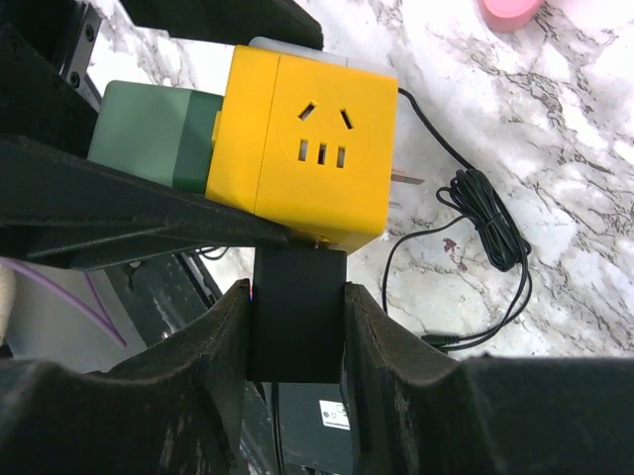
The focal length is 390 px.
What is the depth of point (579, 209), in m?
0.219
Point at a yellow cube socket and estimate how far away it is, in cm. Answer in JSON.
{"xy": [304, 131], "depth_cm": 12.6}
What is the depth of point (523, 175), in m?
0.231
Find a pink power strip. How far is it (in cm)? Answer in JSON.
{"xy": [505, 15], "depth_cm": 19.7}
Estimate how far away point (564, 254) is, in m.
0.226
